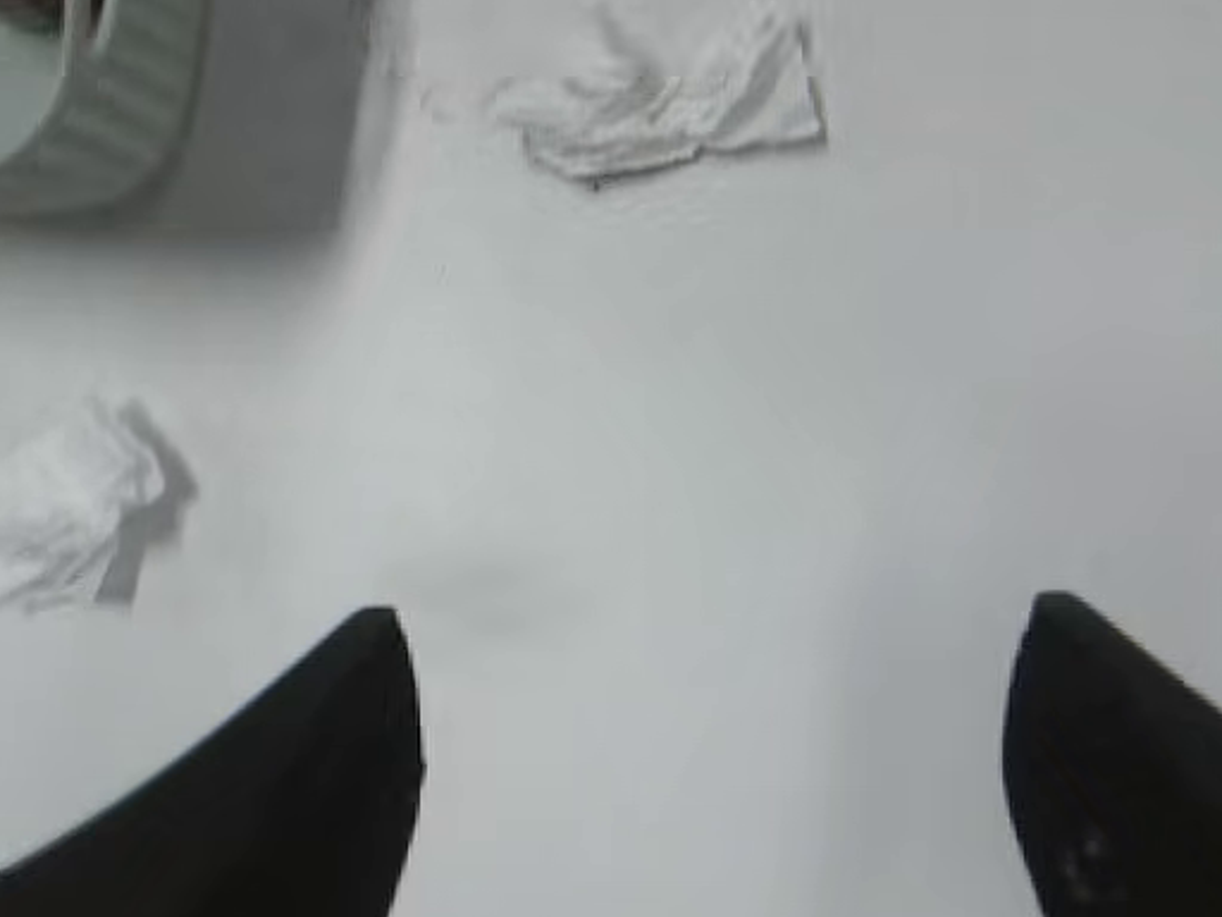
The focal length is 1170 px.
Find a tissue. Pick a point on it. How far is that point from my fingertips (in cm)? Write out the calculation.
Where the fingertips would meet: pixel (719, 699), depth ≈ 12.1 cm
Tissue: pixel (44, 519), depth ≈ 36.4 cm
Forward = object depth - fingertip depth = 36.4 - 12.1 = 24.3 cm
Right of the fingertips ≈ -21.0 cm
Down from the fingertips ≈ -0.5 cm
Straight-line distance = sqrt(forward^2 + right^2 + down^2) = sqrt(24.3^2 + (-21.0)^2 + (-0.5)^2) = 32.1 cm
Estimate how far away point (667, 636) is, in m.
0.383
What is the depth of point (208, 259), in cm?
38.4
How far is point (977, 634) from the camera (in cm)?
38.3
